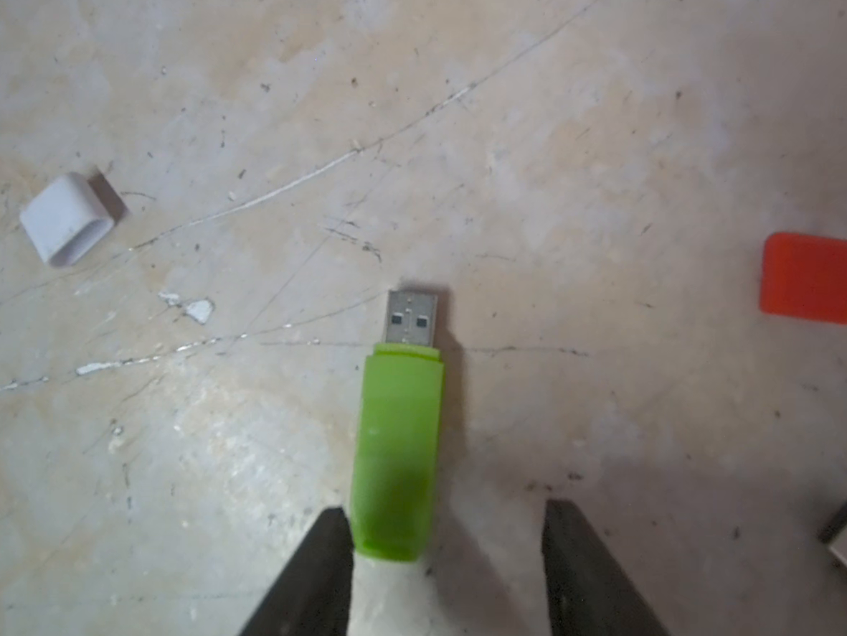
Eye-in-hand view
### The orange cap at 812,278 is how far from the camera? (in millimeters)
Somewhere near 106 mm.

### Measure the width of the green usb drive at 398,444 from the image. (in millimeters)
It's about 18 mm across.

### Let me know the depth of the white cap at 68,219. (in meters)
Depth: 0.13 m.

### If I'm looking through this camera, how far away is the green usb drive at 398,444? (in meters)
Somewhere near 0.11 m.

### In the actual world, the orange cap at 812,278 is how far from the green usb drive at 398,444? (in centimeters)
Around 10 cm, point to point.

